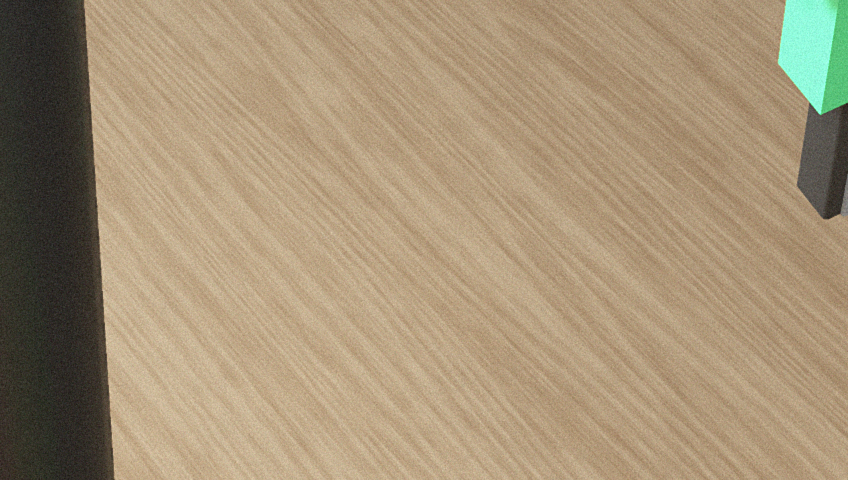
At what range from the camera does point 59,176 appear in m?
0.44

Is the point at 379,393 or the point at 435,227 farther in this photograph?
the point at 435,227

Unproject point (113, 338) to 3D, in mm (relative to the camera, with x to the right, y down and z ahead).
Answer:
(-276, 88, 2087)

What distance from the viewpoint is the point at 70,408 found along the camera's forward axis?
47.4 cm

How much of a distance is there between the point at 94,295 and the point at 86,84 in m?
0.05

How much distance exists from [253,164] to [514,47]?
1.049 feet

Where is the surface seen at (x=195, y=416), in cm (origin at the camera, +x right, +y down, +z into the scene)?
(-19.7, 15.2, 201.7)

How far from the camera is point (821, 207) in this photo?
74.9 cm

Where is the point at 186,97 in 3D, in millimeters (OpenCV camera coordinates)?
(-237, -142, 2341)

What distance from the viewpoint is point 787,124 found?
2.32 meters

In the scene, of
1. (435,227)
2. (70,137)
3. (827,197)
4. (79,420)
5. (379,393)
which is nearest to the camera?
(70,137)

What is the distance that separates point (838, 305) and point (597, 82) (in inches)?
14.96

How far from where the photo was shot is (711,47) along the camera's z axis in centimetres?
241.3

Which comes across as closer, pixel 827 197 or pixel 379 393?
pixel 827 197

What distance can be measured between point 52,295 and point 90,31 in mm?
1998

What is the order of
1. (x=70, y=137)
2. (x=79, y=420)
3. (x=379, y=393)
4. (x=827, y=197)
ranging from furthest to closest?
(x=379, y=393)
(x=827, y=197)
(x=79, y=420)
(x=70, y=137)

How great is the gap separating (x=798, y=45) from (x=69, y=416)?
11.64 inches

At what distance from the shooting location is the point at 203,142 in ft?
7.51

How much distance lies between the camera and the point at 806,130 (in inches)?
28.94

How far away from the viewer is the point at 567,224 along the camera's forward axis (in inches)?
86.90

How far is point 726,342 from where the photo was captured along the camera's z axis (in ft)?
6.87

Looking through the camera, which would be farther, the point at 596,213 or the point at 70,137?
the point at 596,213

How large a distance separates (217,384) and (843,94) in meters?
1.40
